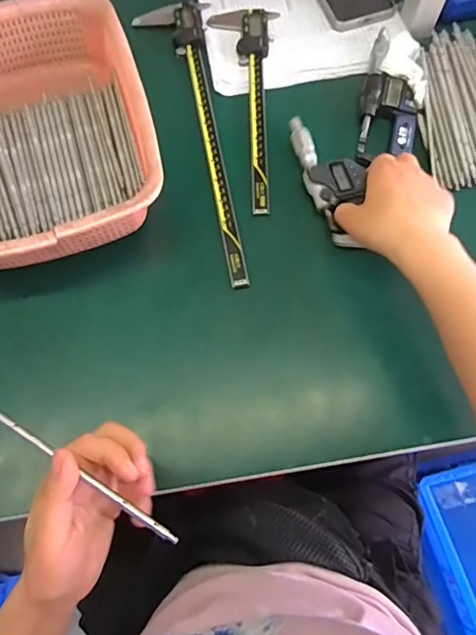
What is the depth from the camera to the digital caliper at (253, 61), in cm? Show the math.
Edges: (264, 9), (253, 215)
True size across the line of sight: about 22.6 cm
Apparent size = sqrt((264 - 253)^2 + (215 - 9)^2) = 206 px
Focal length: about 490 px
Depth = focal length * true size / apparent size = 490 * 22.6 / 206 = 53.8 cm
